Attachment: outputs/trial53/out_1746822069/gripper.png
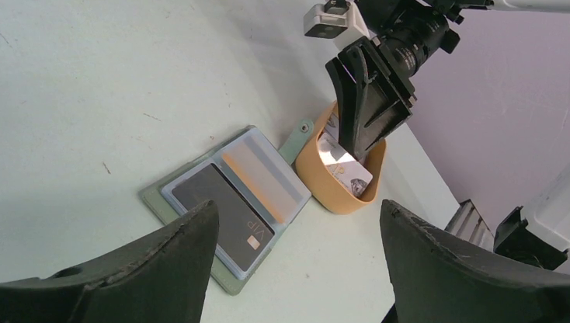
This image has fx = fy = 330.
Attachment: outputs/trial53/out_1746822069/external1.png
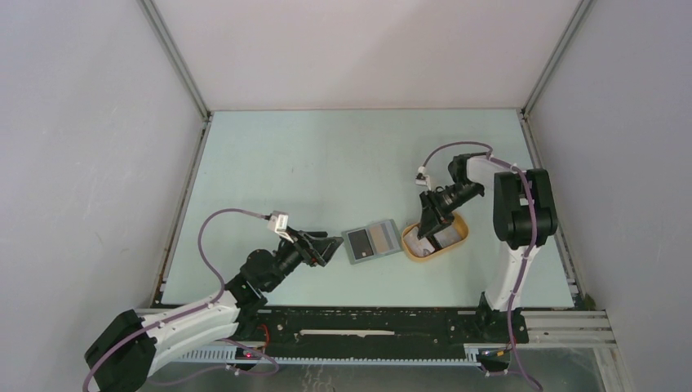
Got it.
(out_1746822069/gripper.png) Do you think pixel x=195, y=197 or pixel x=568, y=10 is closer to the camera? pixel x=195, y=197
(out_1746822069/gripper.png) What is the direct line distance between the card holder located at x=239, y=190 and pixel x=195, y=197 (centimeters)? 4.4 cm
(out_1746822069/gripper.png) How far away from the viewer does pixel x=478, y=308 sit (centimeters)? 6.4 cm
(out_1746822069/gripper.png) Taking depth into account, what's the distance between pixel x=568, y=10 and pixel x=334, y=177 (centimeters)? 28.9 cm
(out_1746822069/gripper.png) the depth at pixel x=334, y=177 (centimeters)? 35.1 cm
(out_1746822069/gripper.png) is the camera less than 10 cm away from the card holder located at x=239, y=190 no
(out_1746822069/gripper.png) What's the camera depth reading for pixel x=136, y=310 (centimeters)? 7.7 cm
